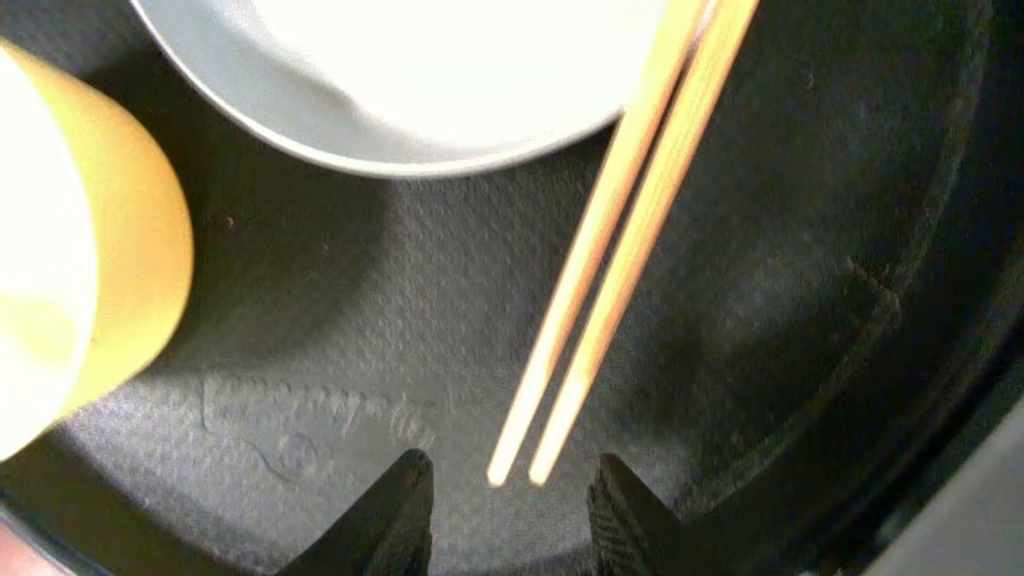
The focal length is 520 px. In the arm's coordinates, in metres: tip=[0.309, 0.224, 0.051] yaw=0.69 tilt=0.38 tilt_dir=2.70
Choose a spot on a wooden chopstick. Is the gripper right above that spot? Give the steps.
Wooden chopstick: at (573, 392)
Spot straight below the gripper: (540, 391)
Offset right in the image: about 0.009 m
Offset up in the image: about 0.000 m
Image right, in the arm's axes = (cos(yaw), sin(yaw)) = (cos(0.69), sin(0.69)) = (0.771, 0.637)
Image up, in the arm's axes = (-sin(yaw), cos(yaw)) = (-0.637, 0.771)
Move = offset right * image right + offset up * image up = 0.009 * (0.771, 0.637) + 0.000 * (-0.637, 0.771) = (0.007, 0.006) m
New position = tip + move = (0.309, 0.224) + (0.007, 0.006) = (0.316, 0.230) m
Distance to move = sqrt(0.007^2 + 0.006^2) = 0.009 m
Lined up (within 0.02 m)? 0.009 < 0.02, so yes
